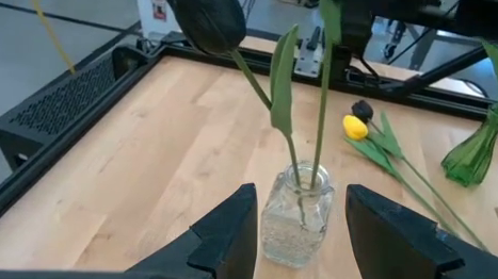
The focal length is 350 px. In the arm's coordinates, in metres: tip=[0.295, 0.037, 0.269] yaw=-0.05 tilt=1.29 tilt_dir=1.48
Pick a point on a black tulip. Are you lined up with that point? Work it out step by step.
Black tulip: at (207, 15)
Where the gripper would land, going straight down: below the picture
Error right in the picture ~ -0.046 m
Error up in the picture ~ 0.102 m
Picture right, in the arm's axes = (cos(yaw), sin(yaw)) = (cos(-0.05), sin(-0.05)) = (0.999, -0.050)
Picture up, in the arm's axes = (-sin(yaw), cos(yaw)) = (0.050, 0.999)
Move = error right * picture right + error up * picture up = -0.046 * (0.999, -0.050) + 0.102 * (0.050, 0.999) = (-0.041, 0.104) m
New position = tip + move = (0.295, 0.037) + (-0.041, 0.104) = (0.254, 0.141) m
Distance to move = sqrt((-0.041)**2 + 0.104**2) = 0.112 m
Lined up (within 0.02 m)? 0.112 >= 0.02, so no
